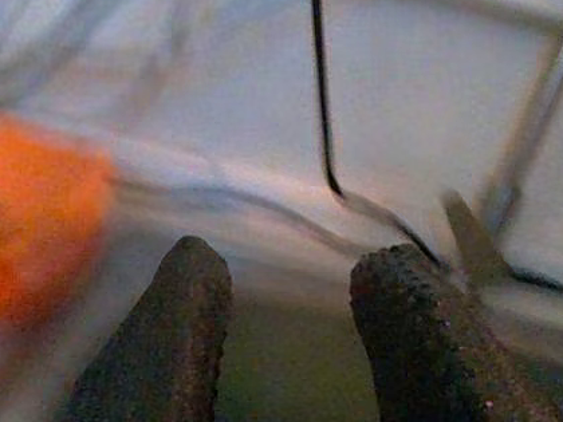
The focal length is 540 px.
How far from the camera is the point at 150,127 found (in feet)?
1.420

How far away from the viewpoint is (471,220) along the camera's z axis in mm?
410

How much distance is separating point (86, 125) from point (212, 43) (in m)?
0.124

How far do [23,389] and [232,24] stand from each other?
286 mm

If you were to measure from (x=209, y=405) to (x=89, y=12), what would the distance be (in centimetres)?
40.7

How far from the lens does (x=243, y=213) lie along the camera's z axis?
0.451 metres

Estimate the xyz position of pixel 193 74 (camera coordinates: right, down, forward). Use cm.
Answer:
(-6.9, -10.6, 41.5)

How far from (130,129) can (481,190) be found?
0.292m

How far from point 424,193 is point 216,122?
0.590ft

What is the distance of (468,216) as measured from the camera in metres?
0.425

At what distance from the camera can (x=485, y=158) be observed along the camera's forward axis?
1.434 feet

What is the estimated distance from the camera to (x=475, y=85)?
419 mm

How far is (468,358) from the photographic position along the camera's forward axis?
0.069 meters

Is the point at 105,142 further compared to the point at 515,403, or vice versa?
the point at 105,142

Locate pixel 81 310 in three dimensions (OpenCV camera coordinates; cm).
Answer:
(-11.2, 5.6, 29.2)

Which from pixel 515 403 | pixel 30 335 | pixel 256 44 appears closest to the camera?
pixel 515 403

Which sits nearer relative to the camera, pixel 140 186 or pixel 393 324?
pixel 393 324

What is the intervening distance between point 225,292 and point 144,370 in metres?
0.028

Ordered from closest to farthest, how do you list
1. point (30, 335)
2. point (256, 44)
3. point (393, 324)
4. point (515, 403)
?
point (515, 403) → point (393, 324) → point (30, 335) → point (256, 44)

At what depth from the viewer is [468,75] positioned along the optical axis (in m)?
0.417

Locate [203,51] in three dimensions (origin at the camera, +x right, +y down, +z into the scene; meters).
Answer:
(-0.060, -0.121, 0.408)

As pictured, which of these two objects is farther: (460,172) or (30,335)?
(460,172)

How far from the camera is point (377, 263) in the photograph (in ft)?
0.323
